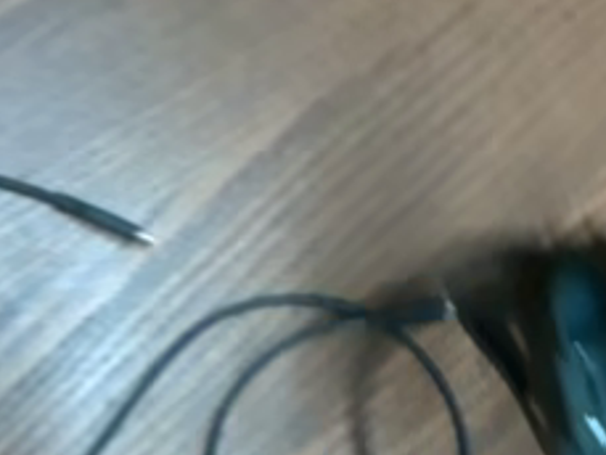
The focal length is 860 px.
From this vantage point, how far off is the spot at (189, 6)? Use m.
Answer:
0.416
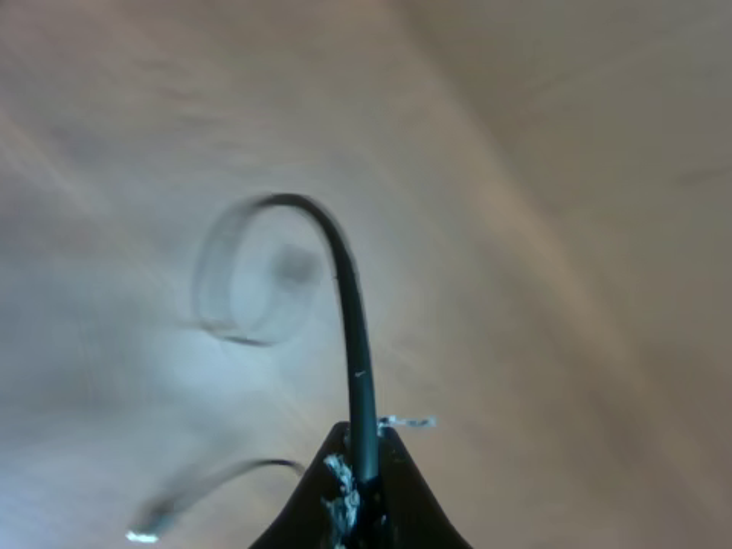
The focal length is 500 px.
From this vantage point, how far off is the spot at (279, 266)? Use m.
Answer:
0.475
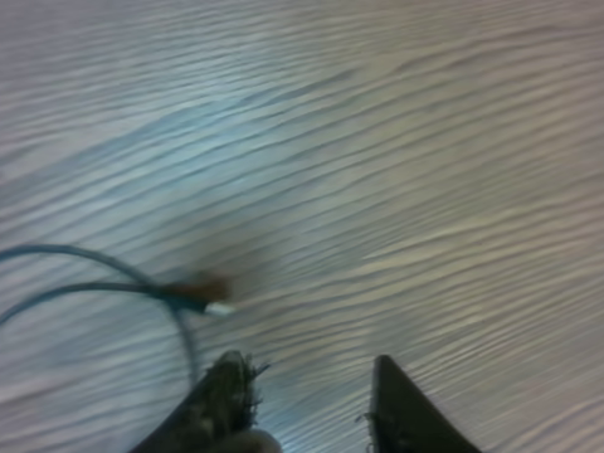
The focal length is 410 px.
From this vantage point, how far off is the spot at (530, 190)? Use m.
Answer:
0.291
